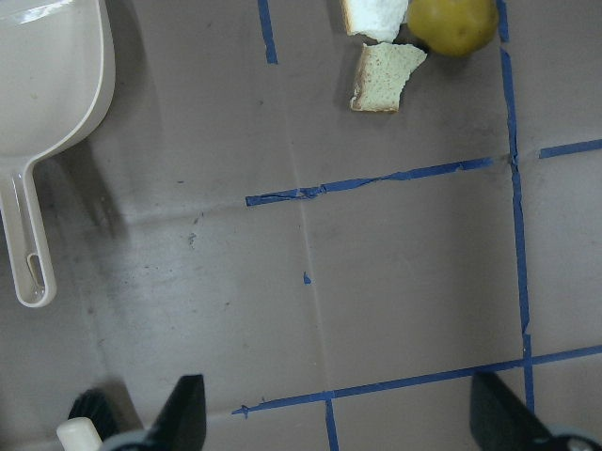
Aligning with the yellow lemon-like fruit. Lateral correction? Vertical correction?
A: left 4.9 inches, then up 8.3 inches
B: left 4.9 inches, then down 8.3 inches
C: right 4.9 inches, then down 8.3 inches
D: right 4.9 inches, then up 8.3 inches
D
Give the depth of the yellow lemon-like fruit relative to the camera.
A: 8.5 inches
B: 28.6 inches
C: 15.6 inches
C
